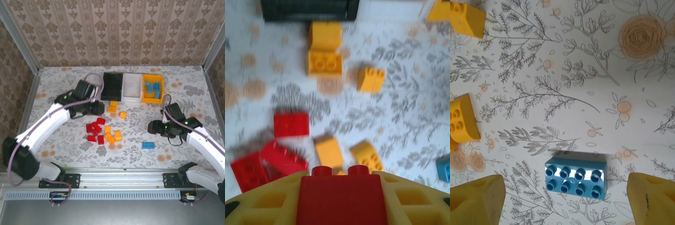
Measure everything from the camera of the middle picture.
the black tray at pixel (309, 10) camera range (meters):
0.23
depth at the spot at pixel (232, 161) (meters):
0.23
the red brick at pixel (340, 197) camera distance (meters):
0.07
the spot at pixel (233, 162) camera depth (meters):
0.21
